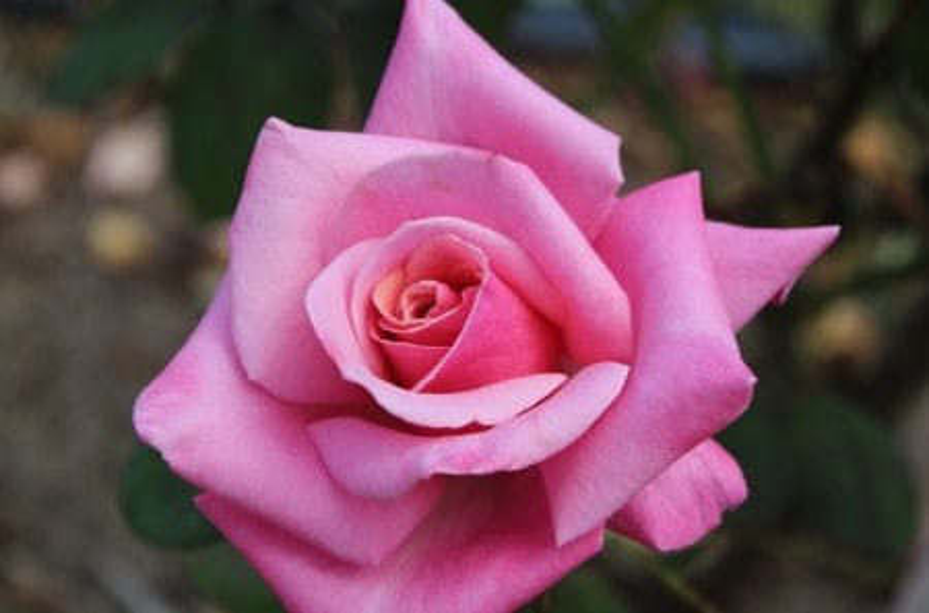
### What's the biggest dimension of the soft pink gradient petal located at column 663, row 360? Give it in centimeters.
roughly 4.8 cm

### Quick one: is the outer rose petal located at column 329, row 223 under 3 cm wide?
no

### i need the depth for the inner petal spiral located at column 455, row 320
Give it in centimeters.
roughly 30.6 cm

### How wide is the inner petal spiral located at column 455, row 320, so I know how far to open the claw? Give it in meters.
roughly 0.027 m

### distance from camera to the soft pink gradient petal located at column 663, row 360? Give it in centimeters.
roughly 29.2 cm

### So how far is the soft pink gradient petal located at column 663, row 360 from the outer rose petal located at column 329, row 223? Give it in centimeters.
roughly 5.3 cm

